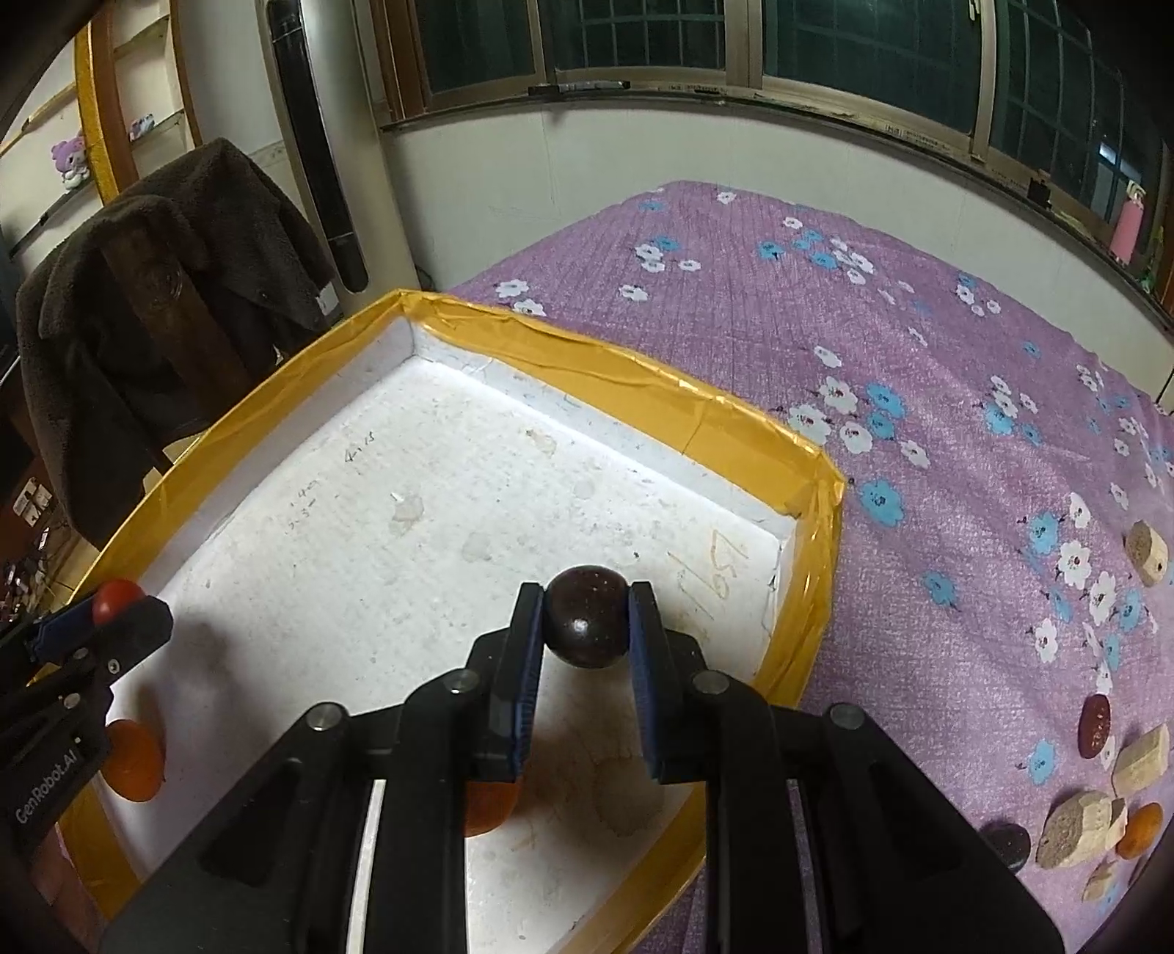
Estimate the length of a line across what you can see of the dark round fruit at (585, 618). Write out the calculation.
Real size ≈ 2.7 cm
Edge pixels: (585, 565), (585, 668)
Size in pixels = 668 − 565 = 103 px
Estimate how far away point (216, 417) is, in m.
0.633
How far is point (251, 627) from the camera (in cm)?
13.5
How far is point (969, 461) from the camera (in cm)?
16.5
